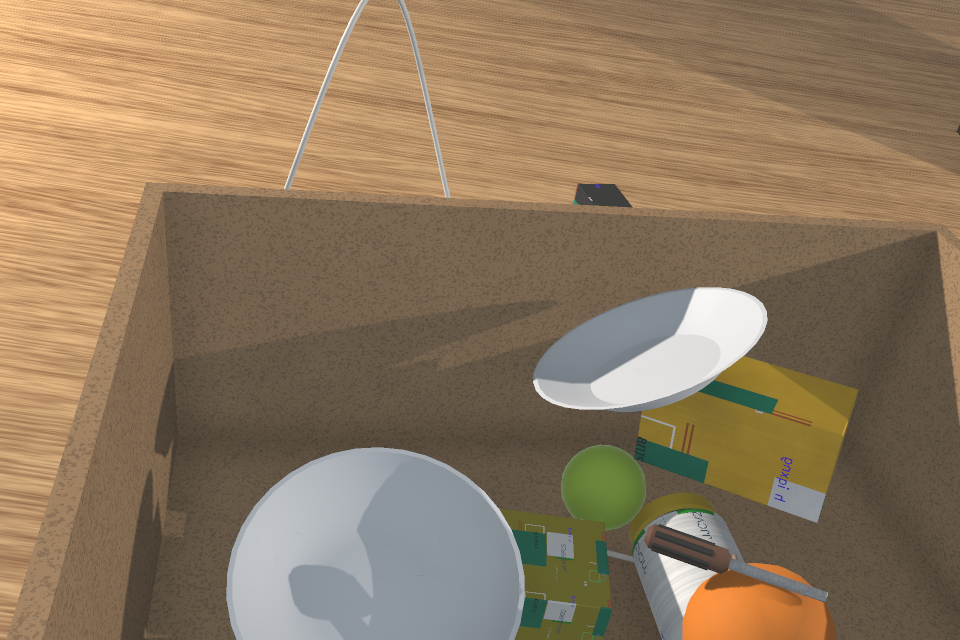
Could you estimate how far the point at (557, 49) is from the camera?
168.0 cm.
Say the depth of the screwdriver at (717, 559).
49.7 cm.
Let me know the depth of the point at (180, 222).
62.5 cm.
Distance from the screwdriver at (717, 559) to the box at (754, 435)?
13.6 cm.
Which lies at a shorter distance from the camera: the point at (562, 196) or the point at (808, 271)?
The point at (808, 271).
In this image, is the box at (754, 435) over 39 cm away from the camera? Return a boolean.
True
